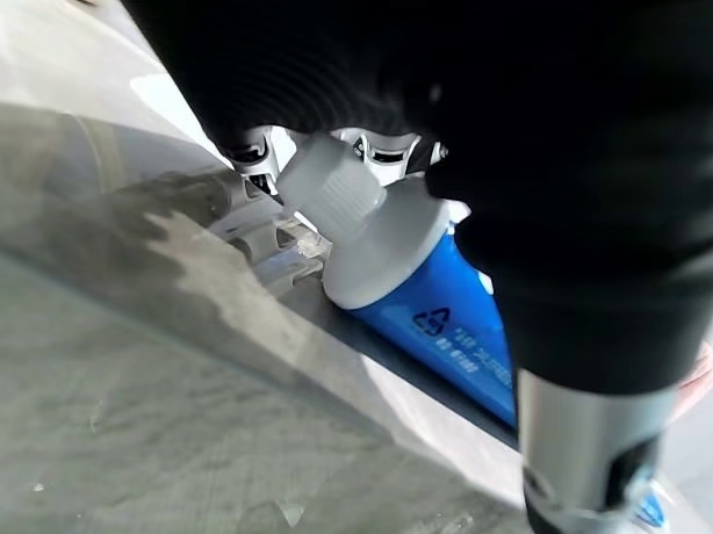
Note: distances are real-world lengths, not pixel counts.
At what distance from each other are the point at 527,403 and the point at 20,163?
0.130 m

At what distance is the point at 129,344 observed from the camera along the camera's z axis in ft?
0.265

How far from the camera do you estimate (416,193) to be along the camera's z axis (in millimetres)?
128

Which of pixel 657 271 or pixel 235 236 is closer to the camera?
pixel 657 271

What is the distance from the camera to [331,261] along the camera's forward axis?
147mm

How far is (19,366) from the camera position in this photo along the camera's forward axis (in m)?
0.077

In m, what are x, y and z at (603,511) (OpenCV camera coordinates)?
(0.054, 0.053, 0.075)

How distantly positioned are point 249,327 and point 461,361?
3.60 inches

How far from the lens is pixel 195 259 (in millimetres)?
110

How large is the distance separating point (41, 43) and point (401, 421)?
0.809 ft

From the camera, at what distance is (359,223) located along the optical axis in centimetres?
13.2

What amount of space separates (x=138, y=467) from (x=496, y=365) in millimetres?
132

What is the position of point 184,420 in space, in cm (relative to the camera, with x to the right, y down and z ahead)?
(-4.5, 4.0, 9.3)

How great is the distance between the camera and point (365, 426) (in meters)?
0.112

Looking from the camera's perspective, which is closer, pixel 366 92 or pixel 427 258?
pixel 366 92

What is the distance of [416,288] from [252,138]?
71mm

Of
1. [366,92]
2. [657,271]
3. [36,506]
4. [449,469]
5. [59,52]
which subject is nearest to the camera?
[657,271]

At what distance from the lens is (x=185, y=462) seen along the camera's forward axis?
0.329 ft

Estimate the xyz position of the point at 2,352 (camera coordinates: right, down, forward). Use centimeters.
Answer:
(-7.3, 1.8, 7.5)

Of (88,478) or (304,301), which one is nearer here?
(88,478)

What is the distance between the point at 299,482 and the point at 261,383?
0.045 metres

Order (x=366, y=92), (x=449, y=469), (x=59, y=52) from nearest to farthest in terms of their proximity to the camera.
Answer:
(x=366, y=92), (x=449, y=469), (x=59, y=52)

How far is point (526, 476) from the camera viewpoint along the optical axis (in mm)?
86
